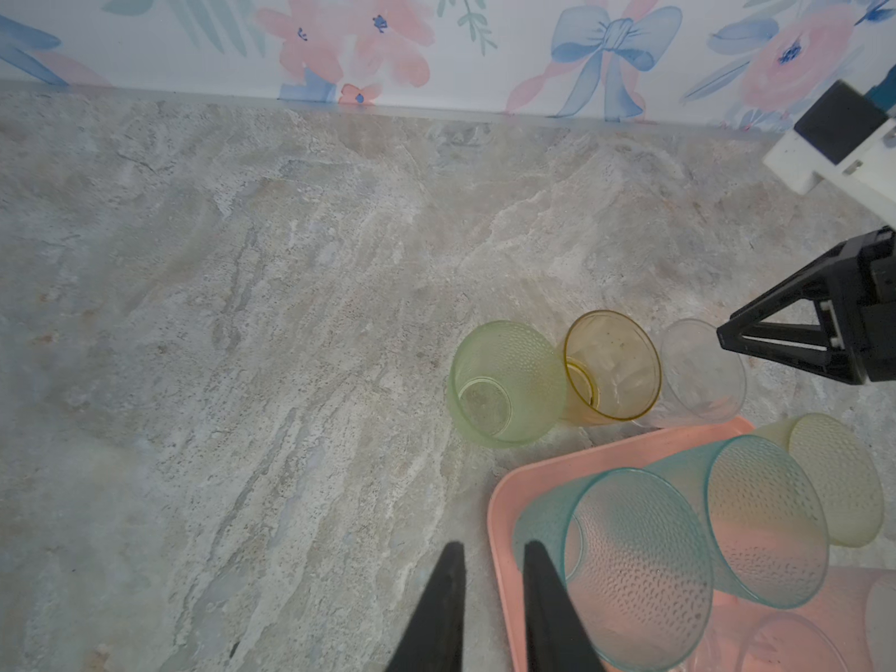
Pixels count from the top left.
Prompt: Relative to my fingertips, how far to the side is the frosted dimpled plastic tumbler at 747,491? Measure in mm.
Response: From here, 137 mm right.

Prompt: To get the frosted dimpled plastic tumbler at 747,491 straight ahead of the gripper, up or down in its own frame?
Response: Move the gripper down.

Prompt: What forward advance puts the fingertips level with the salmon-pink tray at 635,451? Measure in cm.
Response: 18.5 cm forward.

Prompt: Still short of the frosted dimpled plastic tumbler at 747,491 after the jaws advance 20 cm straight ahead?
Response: no

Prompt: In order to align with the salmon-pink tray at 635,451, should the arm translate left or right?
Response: Easy: right.

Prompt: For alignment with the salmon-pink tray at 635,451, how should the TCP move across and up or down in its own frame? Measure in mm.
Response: The gripper should go 119 mm right and 132 mm down.

